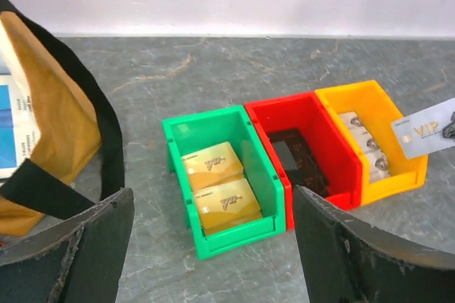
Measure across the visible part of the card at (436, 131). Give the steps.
Real size: about 5.3 cm
Opposite edges: (427, 108), (443, 148)
Size in pixels = sqrt((443 - 427)^2 + (148 - 108)^2) = 43 px
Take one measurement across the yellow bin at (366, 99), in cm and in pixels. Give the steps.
Real size: about 18.2 cm
Opposite edges: (355, 83), (399, 192)
Size in pixels = sqrt((399 - 355)^2 + (192 - 83)^2) = 118 px
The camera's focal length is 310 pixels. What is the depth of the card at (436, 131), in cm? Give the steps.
Distance from the camera = focal length * real size / size in pixels = 310 * 5.3 / 43 = 38.2 cm
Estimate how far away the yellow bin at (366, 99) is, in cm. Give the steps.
Distance from the camera = focal length * real size / size in pixels = 310 * 18.2 / 118 = 47.8 cm
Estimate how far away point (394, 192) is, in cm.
45.2
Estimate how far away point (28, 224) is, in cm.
38.9
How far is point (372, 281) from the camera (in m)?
0.074
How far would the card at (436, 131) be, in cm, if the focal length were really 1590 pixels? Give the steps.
Distance from the camera = focal length * real size / size in pixels = 1590 * 5.3 / 43 = 196.0 cm
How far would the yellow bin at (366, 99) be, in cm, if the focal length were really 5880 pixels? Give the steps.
Distance from the camera = focal length * real size / size in pixels = 5880 * 18.2 / 118 = 906.9 cm
